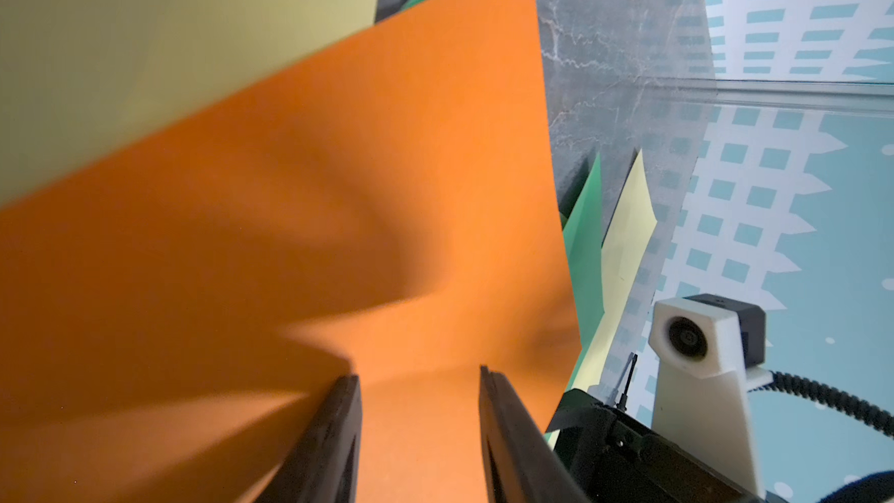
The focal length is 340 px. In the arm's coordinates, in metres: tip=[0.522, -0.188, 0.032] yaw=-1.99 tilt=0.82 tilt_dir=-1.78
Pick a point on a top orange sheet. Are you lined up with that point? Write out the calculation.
Top orange sheet: pixel (343, 200)
Where the gripper would land if lowered vertically: (388, 376)
Offset right in the image: about -0.011 m
Offset up in the image: about 0.054 m
Image right, in the arm's axes = (cos(yaw), sin(yaw)) = (cos(-1.99), sin(-1.99)) = (-0.407, -0.913)
Image up, in the arm's axes = (-sin(yaw), cos(yaw)) = (0.913, -0.407)
Move = offset right * image right + offset up * image up = -0.011 * (-0.407, -0.913) + 0.054 * (0.913, -0.407) = (0.054, -0.012) m
Goal = tip + move = (0.522, -0.188) + (0.054, -0.012) = (0.576, -0.200) m
Distance to move = sqrt(0.054^2 + (-0.012)^2) = 0.055 m
Lined up (within 0.02 m)? 0.055 >= 0.02, so no
